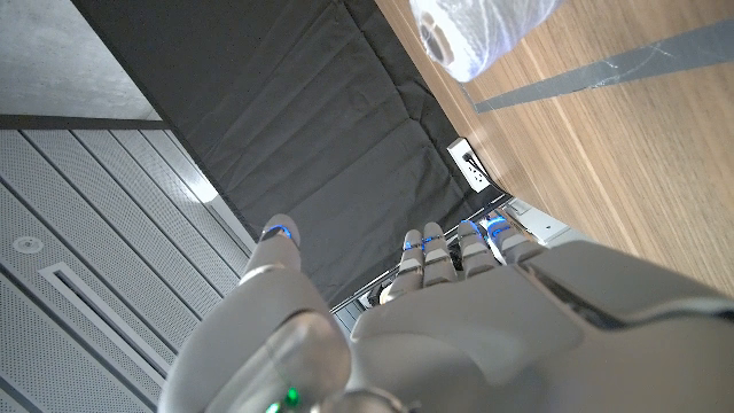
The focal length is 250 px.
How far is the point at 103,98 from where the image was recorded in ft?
4.929

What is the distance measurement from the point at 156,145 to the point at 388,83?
6.241 ft

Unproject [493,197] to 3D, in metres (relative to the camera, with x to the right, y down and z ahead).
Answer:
(0.411, -0.065, 0.832)

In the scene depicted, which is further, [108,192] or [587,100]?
[108,192]

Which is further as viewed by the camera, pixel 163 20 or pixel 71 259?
pixel 71 259

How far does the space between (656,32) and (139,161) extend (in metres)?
2.264

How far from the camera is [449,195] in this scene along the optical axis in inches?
33.78

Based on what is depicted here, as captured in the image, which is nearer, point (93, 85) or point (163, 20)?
point (163, 20)

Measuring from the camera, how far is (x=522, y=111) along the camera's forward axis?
1.065ft

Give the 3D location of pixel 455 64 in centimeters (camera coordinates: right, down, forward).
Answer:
(4.2, -6.8, 12.1)

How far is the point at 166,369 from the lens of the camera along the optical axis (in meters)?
1.168

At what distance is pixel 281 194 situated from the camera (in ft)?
3.247

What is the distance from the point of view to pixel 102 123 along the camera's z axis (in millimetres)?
1593

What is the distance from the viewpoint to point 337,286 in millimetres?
1034

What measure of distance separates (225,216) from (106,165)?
702 millimetres

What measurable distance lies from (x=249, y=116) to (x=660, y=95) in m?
1.025

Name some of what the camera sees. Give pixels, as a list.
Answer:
- string (476, 28)

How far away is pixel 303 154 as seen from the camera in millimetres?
932
